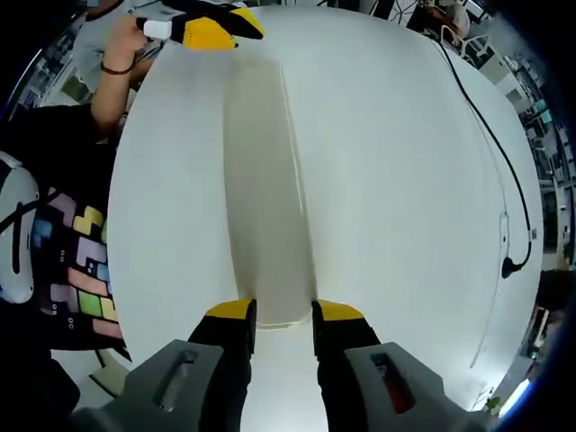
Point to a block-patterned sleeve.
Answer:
[76,271]

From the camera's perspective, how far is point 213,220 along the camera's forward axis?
155mm

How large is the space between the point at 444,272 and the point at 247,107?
0.857 feet

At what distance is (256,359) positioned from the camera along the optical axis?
0.141 metres

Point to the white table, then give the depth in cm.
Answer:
(396, 225), 15.4 cm

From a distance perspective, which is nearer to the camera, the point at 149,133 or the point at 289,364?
the point at 289,364

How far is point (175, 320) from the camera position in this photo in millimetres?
145

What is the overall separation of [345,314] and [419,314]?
14.0cm

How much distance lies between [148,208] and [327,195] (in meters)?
0.176

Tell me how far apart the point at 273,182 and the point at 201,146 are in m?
0.090

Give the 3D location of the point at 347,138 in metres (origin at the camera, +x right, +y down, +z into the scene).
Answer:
(0.059, -0.072, 0.162)

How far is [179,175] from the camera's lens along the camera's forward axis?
16.0cm

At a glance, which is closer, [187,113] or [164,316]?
[164,316]

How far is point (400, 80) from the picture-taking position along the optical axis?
0.174 metres

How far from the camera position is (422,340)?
0.456 feet

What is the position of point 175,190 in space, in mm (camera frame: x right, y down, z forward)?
(-105, -23, 159)

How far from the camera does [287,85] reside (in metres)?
0.170

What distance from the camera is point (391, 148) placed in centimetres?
16.2
